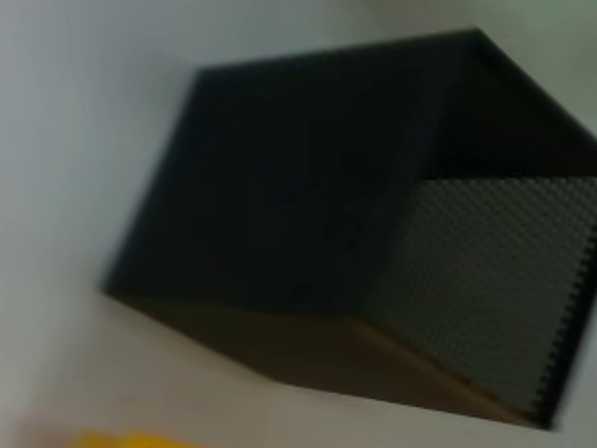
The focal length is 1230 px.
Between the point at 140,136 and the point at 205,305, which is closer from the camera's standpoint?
the point at 205,305

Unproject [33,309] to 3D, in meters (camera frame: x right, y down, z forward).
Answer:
(-0.068, 0.022, 0.328)

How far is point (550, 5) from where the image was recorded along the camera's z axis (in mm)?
446

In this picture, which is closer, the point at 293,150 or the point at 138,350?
the point at 293,150

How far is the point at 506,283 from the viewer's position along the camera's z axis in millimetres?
321

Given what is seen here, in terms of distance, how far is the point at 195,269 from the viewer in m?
0.305

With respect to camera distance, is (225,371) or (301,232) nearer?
(301,232)

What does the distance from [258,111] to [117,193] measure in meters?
0.051

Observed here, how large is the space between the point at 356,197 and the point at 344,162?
1.2 centimetres

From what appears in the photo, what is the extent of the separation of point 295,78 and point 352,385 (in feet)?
0.271

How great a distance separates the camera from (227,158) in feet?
1.038

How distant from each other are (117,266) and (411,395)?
0.086m

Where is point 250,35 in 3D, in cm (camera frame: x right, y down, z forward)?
(-1.4, -5.5, 37.0)

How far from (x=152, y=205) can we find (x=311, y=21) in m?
0.087

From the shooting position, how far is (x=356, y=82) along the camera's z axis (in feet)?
0.956

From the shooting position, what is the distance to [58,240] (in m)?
0.332

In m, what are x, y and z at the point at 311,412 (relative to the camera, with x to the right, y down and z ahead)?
(0.004, 0.059, 0.385)

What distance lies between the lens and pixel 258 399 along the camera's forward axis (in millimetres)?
373

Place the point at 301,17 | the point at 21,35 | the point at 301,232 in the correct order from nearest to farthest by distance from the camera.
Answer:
the point at 301,232, the point at 21,35, the point at 301,17

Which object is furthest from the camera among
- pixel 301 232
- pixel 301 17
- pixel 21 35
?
pixel 301 17

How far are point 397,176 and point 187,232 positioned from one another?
0.071 meters

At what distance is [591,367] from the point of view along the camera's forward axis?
472 mm

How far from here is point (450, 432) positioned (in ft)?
1.392
